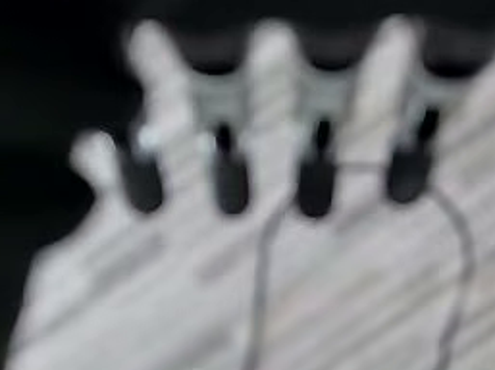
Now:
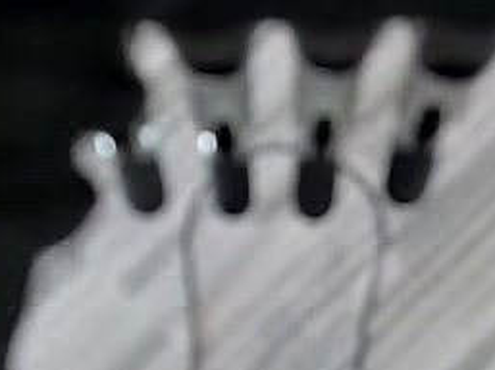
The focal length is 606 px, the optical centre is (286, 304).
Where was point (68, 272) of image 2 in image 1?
[147, 255]
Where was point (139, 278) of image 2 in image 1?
[213, 270]
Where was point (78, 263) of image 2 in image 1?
[157, 247]
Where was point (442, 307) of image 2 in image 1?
out of view
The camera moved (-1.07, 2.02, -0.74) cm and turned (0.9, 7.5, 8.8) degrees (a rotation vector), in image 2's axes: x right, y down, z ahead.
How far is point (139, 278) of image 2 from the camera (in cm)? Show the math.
In image 1: (213, 270)
Lens distortion: small
Corrected for the turn = (213, 270) rotated by (-0.9, -7.5, -8.8) degrees = (127, 297)
Disparity in y = 297 - 278 = 19 px
Pixels from centre = 297 - 304 = -7 px
Depth = (focal length · move down - pixels from centre · move ahead) / disparity = (606 · 2.02 - (-7) · (-0.74)) / 19 = (1224.12 - 5.18) / 19 = 1218.94 / 19 = 64.2 cm
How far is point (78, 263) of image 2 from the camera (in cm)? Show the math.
In image 1: (157, 247)
Lens distortion: small
Corrected for the turn = (157, 247) rotated by (-0.9, -7.5, -8.8) degrees = (65, 282)
Disparity in y = 282 - 263 = 19 px
Pixels from centre = 282 - 304 = -22 px
Depth = (focal length · move down - pixels from centre · move ahead) / disparity = (606 · 2.02 - (-22) · (-0.74)) / 19 = (1224.12 - 16.28) / 19 = 1207.84 / 19 = 63.6 cm
